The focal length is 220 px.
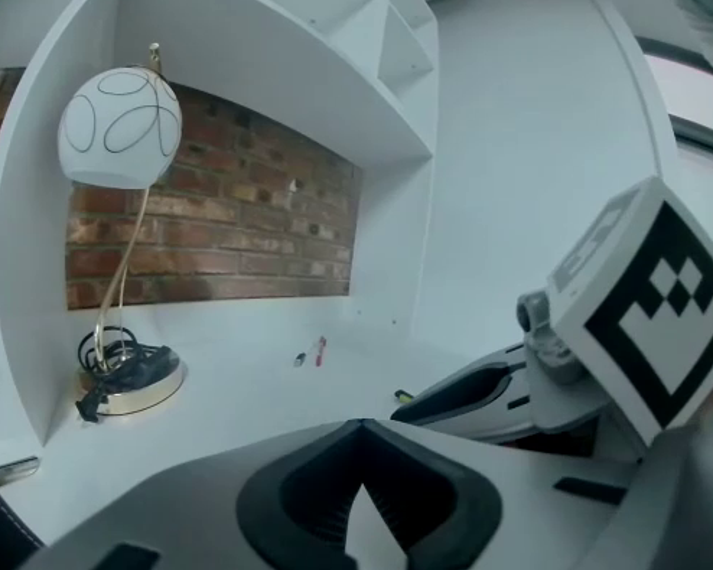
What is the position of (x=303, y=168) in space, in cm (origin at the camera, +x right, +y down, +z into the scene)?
(-15.0, -34.1, 59.6)

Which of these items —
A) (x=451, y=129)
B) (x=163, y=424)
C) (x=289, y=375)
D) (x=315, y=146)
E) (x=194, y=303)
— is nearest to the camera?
(x=163, y=424)

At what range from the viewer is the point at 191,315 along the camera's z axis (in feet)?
1.17

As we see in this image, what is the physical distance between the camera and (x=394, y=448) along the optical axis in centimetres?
6.9

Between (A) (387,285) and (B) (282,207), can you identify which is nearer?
(B) (282,207)

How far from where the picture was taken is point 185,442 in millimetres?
140

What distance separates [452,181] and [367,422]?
23.67 inches

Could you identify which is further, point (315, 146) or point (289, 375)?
point (315, 146)

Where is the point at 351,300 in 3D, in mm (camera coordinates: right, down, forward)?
(-17, 51, 714)

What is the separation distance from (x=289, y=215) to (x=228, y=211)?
0.17 metres

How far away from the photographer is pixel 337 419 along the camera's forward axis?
0.22m

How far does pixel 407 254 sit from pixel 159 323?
59.1 centimetres

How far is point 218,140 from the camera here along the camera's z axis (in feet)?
1.34

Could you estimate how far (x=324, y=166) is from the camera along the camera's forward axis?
649mm

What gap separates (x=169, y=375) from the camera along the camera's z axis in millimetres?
201

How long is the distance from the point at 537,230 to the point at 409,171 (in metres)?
0.37

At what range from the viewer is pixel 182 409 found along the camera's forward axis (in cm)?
18.2

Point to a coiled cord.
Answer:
[130,378]
